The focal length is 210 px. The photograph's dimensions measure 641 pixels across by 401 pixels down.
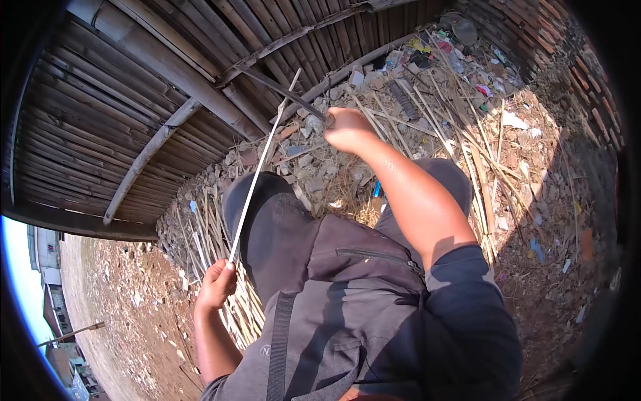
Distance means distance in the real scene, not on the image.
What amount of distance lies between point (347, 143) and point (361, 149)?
0.03 metres

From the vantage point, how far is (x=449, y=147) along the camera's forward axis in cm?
68.7

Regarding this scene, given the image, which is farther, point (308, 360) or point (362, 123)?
point (362, 123)

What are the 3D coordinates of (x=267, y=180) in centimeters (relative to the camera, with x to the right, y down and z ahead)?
(-11.0, -3.8, 44.7)

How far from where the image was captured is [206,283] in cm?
35.5

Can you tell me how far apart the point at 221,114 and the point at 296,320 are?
0.70 meters

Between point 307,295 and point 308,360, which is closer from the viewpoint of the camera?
point 308,360

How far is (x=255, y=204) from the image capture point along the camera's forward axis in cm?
40.7

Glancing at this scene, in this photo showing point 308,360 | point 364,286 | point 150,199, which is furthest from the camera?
point 150,199

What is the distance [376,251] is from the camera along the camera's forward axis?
30.9 centimetres

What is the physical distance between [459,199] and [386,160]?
0.17m

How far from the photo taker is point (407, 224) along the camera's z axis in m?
0.32

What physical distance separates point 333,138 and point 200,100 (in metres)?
0.52

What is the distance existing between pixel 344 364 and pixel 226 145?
0.93 meters

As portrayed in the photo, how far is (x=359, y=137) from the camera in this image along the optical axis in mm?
355

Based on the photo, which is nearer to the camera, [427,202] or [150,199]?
[427,202]

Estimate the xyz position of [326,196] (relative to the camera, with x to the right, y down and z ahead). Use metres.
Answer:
(0.033, -0.003, 0.780)

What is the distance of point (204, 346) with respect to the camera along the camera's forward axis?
29.3 centimetres

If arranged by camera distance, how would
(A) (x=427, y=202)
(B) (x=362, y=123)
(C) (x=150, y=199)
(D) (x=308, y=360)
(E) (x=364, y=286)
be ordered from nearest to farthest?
(D) (x=308, y=360) < (A) (x=427, y=202) < (E) (x=364, y=286) < (B) (x=362, y=123) < (C) (x=150, y=199)

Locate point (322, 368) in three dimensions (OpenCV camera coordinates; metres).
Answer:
(0.006, 0.193, 0.174)

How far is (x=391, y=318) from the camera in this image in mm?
229

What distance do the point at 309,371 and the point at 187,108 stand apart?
2.542 ft

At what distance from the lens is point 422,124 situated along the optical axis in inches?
29.06
